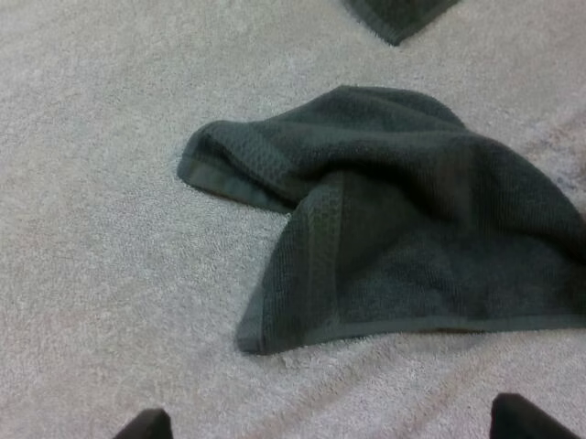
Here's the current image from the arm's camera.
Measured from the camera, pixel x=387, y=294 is 363 mm away.
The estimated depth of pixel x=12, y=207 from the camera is 342 mm.
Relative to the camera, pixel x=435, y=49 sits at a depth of 447 mm.
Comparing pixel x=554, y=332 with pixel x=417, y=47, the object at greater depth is pixel x=417, y=47.
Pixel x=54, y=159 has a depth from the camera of 359 mm.
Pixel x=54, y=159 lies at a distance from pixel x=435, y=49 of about 295 mm.
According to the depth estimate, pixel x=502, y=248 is 374 mm from the camera.
